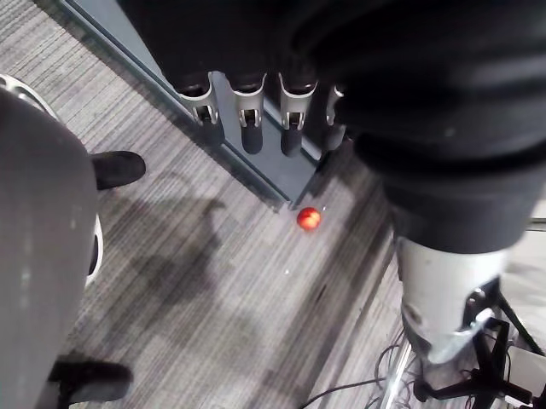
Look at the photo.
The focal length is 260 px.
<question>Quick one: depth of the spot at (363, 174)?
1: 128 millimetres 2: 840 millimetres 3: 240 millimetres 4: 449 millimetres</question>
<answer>2: 840 millimetres</answer>
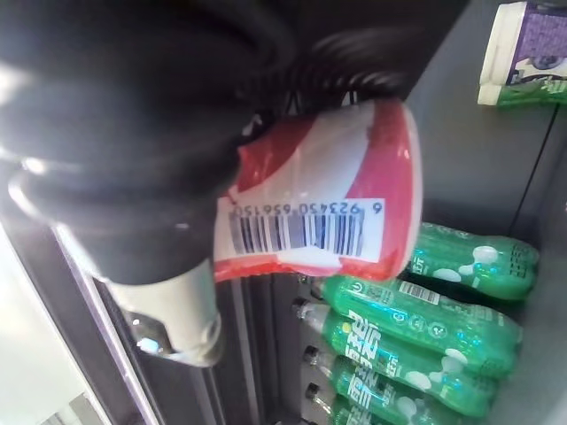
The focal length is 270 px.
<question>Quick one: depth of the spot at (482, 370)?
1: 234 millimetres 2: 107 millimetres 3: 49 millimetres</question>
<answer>1: 234 millimetres</answer>
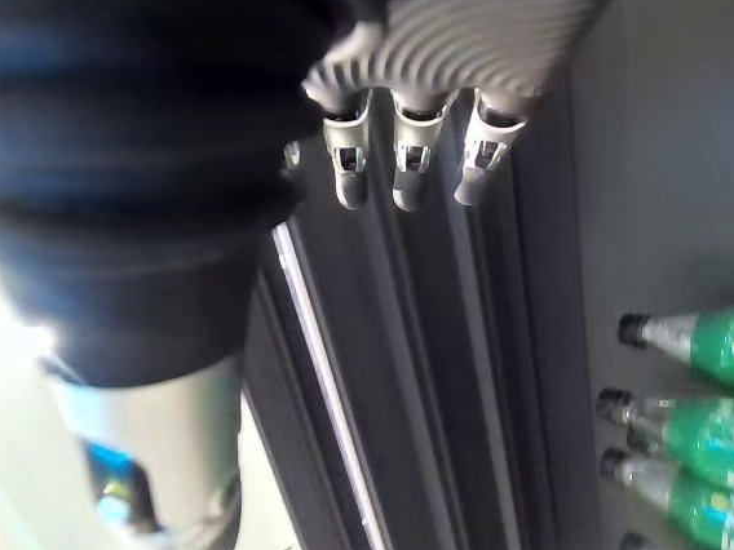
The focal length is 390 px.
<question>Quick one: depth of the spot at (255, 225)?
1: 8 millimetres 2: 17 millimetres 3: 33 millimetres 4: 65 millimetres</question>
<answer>4: 65 millimetres</answer>
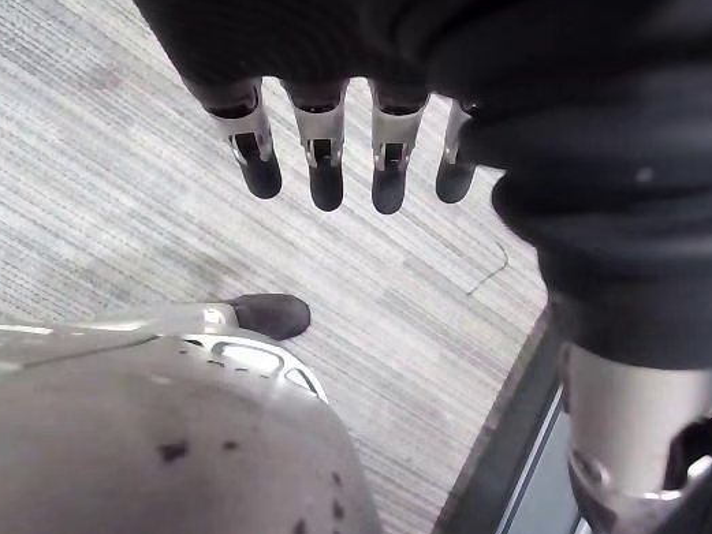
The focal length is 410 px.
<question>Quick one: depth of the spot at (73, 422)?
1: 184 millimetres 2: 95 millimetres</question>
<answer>2: 95 millimetres</answer>
